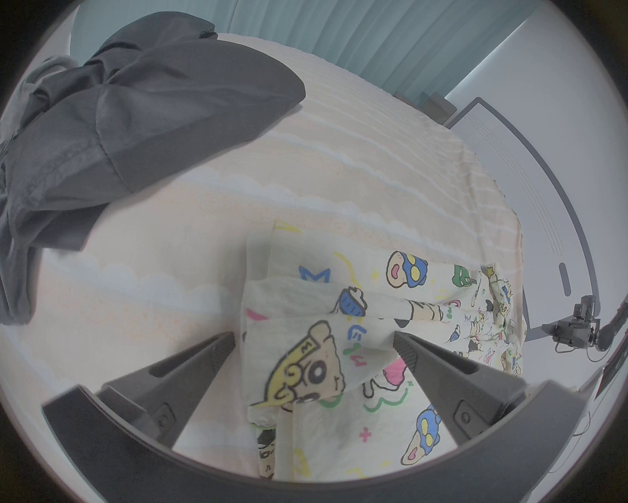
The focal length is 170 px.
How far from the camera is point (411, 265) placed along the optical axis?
0.129m

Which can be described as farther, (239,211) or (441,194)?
(441,194)

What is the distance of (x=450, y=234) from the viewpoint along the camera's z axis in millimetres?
220

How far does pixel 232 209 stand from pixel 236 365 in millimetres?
88

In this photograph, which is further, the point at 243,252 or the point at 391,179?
the point at 391,179

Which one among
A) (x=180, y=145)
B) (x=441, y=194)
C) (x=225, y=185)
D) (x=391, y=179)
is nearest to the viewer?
(x=180, y=145)

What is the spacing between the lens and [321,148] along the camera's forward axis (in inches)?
6.35

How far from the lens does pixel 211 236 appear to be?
8.8 cm

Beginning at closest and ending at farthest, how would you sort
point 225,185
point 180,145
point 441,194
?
point 180,145
point 225,185
point 441,194

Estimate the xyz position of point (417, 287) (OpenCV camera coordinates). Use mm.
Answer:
(89, 31, 129)

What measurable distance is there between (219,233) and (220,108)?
3.64 inches

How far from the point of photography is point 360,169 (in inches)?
6.84

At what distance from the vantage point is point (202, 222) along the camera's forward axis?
3.49 inches

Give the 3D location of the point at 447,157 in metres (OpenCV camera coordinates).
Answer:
(0.522, -0.368, 0.499)

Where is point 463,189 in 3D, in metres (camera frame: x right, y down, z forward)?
(0.472, -0.195, 0.404)

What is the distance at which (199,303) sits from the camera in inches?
2.91

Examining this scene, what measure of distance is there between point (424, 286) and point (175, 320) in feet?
0.592

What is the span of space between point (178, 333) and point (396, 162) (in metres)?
0.313

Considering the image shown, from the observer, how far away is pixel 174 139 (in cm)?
7.0

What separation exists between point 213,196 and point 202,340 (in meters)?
0.085

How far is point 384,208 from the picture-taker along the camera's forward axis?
163 mm

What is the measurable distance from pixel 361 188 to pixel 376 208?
0.081 ft
